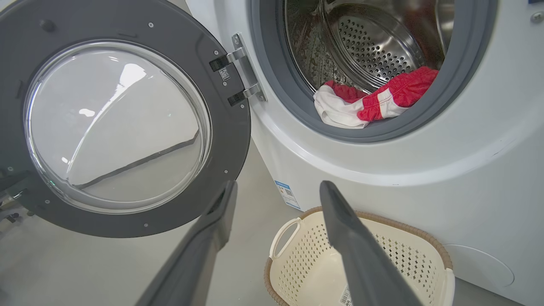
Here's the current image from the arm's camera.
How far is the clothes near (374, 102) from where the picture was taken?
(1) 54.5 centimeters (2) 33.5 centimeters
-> (2) 33.5 centimeters
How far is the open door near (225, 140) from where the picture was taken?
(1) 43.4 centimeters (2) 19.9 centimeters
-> (1) 43.4 centimeters
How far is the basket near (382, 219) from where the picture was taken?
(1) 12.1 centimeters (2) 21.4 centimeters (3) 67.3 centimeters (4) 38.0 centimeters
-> (4) 38.0 centimeters
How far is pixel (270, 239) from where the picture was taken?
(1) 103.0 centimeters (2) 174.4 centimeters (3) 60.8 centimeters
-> (3) 60.8 centimeters
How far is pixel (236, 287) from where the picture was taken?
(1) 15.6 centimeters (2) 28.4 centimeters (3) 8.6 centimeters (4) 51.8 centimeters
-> (4) 51.8 centimeters
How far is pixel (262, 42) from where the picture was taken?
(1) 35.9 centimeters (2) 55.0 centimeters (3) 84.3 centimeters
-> (1) 35.9 centimeters
